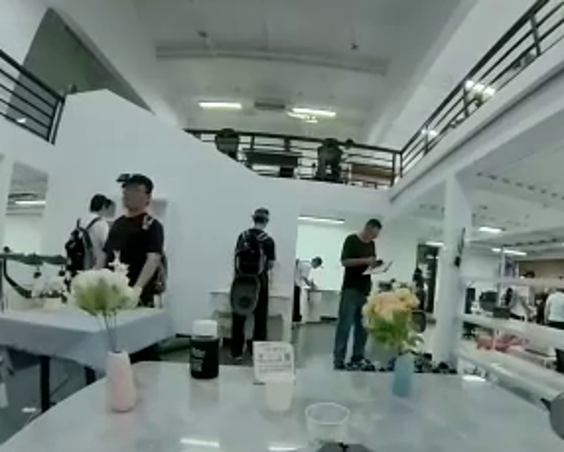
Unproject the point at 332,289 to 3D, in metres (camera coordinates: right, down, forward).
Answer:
(0.960, 1.211, 5.644)

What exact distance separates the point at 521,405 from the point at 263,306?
9.723ft

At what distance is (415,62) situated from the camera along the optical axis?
4813mm

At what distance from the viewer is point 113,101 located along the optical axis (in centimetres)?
422.9

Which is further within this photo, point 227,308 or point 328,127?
point 328,127

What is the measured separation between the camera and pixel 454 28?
143.64 inches

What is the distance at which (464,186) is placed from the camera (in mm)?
3198

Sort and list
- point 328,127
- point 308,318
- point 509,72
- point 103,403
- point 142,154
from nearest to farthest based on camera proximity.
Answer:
point 103,403 → point 509,72 → point 142,154 → point 308,318 → point 328,127

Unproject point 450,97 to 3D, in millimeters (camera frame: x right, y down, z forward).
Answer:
(2230, -1901, 3735)

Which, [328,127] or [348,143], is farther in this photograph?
[328,127]

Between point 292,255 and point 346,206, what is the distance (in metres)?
2.003

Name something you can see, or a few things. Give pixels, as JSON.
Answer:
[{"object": "clear cup", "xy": [330, 421]}]

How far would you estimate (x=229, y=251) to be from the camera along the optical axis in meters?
3.812

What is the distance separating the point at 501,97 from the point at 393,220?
136.34 inches

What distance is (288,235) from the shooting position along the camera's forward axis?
13.098ft

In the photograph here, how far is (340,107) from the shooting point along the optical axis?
643.5 centimetres

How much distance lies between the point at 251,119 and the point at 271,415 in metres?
6.630

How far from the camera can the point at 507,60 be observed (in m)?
2.671
